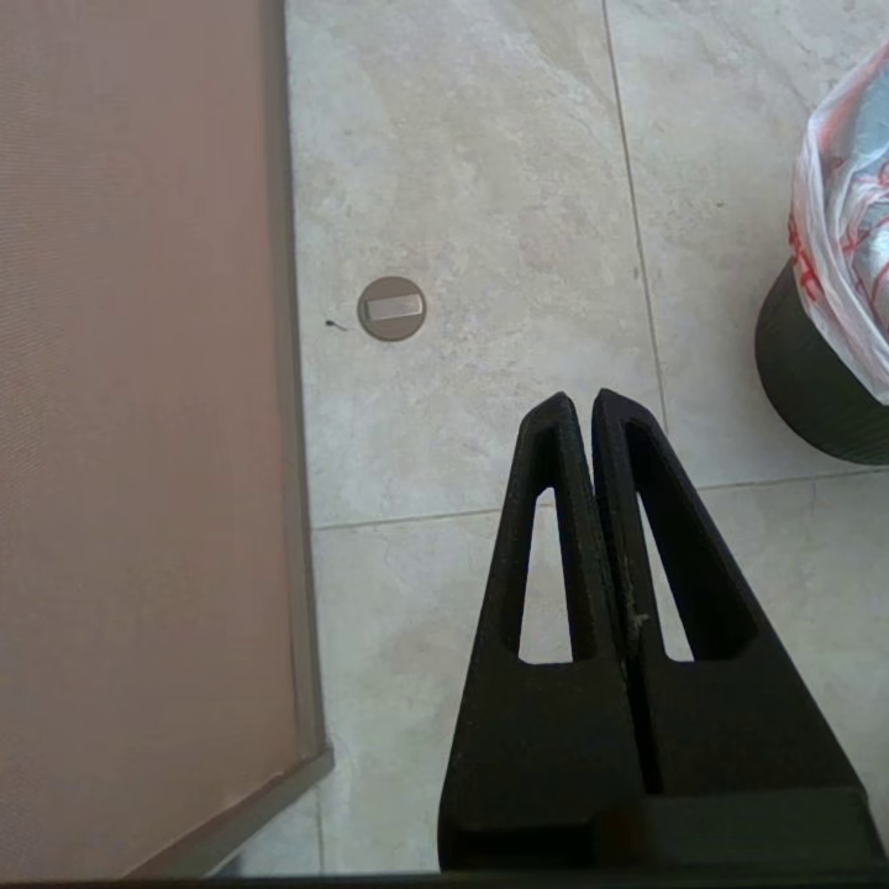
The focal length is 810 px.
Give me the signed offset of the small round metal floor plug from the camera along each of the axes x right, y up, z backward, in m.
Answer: -0.103, 0.135, -0.704
